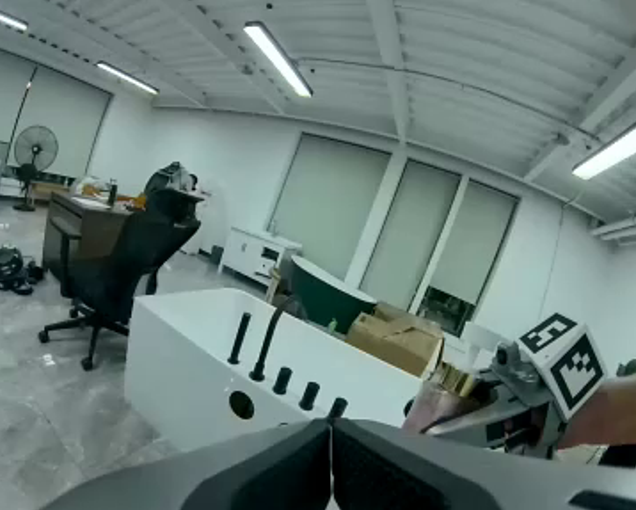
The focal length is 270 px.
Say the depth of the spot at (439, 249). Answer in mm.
3423 mm
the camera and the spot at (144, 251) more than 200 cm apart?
no
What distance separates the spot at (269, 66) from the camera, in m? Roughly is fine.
3.15 m
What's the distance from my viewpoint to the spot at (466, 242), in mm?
3350 mm
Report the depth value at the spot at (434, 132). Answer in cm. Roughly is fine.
329 cm
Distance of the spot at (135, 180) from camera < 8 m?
yes
